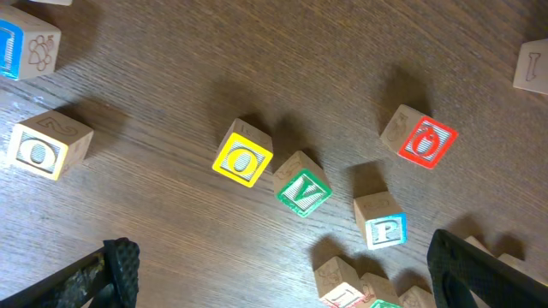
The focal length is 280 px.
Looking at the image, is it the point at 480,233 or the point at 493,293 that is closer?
the point at 493,293

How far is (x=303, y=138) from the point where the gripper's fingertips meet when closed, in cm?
12.4

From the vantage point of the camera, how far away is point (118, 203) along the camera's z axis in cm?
22.5

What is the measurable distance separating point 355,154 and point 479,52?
0.108 m

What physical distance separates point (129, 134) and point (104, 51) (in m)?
0.057

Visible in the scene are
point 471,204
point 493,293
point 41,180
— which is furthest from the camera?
point 471,204

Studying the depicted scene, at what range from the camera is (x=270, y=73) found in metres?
0.188

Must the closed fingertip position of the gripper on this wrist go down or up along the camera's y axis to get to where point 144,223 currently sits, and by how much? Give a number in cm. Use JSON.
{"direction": "down", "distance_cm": 2.5}

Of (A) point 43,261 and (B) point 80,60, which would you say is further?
(A) point 43,261

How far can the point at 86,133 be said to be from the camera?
0.622ft

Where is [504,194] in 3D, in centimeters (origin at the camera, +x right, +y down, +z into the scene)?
(19.9, 3.5, 23.8)

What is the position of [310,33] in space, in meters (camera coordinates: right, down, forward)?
(0.023, -0.078, 0.178)

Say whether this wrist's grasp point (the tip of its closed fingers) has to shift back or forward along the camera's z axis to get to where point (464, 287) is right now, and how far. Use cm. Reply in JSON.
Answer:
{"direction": "back", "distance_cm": 2.3}

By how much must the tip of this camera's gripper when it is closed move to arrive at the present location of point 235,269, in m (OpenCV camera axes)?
(-0.036, 0.075, 0.166)

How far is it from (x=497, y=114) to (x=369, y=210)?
12.1 centimetres

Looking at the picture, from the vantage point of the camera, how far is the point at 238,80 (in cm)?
18.9

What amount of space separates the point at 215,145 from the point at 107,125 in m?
0.078

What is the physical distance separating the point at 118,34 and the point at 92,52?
0.071ft

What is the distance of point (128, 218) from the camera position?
0.232 meters

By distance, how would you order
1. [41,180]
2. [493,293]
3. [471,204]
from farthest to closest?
[471,204]
[41,180]
[493,293]

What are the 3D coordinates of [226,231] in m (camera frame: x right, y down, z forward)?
(-0.042, 0.067, 0.242)

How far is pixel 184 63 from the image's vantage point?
18.3 centimetres

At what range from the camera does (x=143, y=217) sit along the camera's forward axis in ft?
0.763

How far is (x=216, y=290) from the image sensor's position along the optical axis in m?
0.271

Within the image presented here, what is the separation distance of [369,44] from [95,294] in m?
0.190

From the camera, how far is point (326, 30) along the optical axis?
178mm
